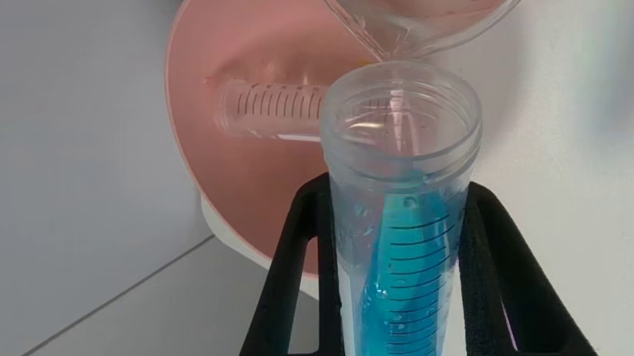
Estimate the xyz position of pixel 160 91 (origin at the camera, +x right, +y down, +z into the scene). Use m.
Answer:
(-0.104, -0.057, 0.360)

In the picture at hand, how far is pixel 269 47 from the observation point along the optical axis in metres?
0.281

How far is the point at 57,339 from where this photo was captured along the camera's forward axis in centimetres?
36.6

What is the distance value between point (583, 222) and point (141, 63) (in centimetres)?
27.4

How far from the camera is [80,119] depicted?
12.53 inches

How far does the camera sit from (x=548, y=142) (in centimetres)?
24.5

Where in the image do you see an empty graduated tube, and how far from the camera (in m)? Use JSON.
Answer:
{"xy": [269, 107], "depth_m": 0.271}

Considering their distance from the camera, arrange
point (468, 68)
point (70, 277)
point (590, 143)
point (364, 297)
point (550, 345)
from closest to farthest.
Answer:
1. point (550, 345)
2. point (364, 297)
3. point (590, 143)
4. point (468, 68)
5. point (70, 277)

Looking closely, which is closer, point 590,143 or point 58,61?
point 590,143

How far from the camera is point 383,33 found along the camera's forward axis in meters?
0.163

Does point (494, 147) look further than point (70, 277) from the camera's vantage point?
No

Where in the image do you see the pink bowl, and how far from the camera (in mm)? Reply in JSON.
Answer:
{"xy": [237, 167], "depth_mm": 305}

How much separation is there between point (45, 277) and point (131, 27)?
166 millimetres

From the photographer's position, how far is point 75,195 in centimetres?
33.6

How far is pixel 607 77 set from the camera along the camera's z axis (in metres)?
0.218

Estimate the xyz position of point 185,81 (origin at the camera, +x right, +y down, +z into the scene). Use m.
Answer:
(-0.068, -0.050, 0.281)

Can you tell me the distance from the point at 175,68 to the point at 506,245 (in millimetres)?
216

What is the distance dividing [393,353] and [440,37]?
0.088 m

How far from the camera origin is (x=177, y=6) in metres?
0.344
